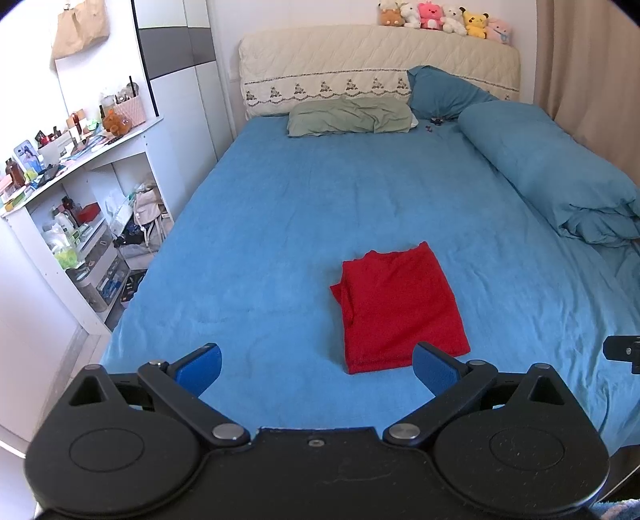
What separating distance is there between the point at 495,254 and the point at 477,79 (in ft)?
4.825

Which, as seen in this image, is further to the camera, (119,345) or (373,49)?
(373,49)

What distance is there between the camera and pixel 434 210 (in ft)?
2.649

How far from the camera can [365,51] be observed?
1.359m

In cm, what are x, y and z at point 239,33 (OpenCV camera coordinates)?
(-48.4, -149.9, 134.3)

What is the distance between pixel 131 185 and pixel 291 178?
0.741m

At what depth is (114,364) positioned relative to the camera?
1.541ft

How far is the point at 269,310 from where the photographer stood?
577 mm

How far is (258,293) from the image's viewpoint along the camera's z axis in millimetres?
615

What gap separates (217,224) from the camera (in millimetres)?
819

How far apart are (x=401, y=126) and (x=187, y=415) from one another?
4.962 feet

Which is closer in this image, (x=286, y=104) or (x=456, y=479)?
(x=456, y=479)

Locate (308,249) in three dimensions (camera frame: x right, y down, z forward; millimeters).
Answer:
(-20, -59, 710)

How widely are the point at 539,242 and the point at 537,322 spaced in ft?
0.978

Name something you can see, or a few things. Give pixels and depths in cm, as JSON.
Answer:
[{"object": "blue pillow", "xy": [444, 94], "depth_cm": 135.0}, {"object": "green pillow", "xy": [348, 116], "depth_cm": 129.8}, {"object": "blue bed sheet", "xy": [280, 224], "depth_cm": 79.7}, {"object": "red garment", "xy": [400, 308], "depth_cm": 54.8}]

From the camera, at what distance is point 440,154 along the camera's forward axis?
108.9 cm

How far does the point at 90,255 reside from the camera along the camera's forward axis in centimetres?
92.6

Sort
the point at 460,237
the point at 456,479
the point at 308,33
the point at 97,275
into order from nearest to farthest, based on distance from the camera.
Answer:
the point at 456,479, the point at 460,237, the point at 97,275, the point at 308,33
